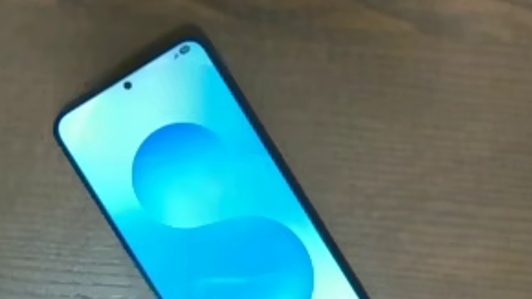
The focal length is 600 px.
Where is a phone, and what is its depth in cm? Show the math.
Pixel: (173, 155)
Edges: (144, 272), (292, 180)
Apparent size = √((292 − 144)² + (272 − 180)²) = 174 px
True size ≈ 7.3 cm
Distance from the camera = focal length × true size / apparent size = 600 × 7.3 / 174 = 25.2 cm
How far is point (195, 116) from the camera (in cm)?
25.1
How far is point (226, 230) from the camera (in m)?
0.25
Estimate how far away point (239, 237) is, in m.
0.25
